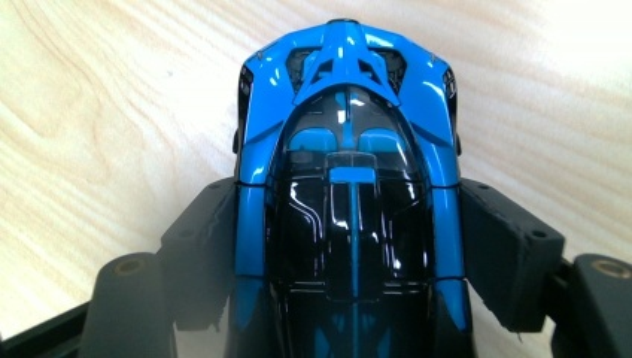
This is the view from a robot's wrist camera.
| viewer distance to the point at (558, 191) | 11.2 centimetres |
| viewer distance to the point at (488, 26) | 12.9 centimetres |
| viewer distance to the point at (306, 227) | 7.5 centimetres |
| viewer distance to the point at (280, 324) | 7.7 centimetres |
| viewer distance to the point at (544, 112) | 11.9 centimetres |
